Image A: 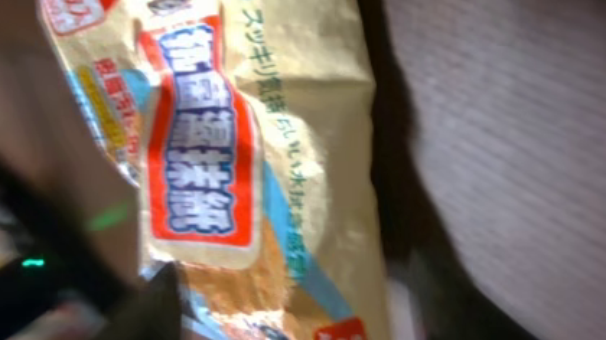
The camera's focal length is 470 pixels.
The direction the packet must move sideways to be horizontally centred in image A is right.
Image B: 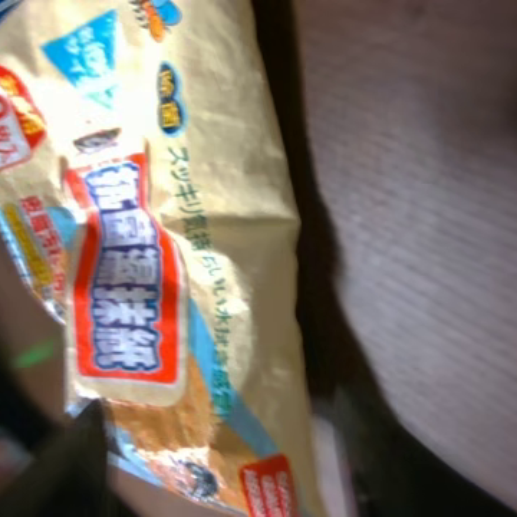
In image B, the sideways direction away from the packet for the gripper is right.
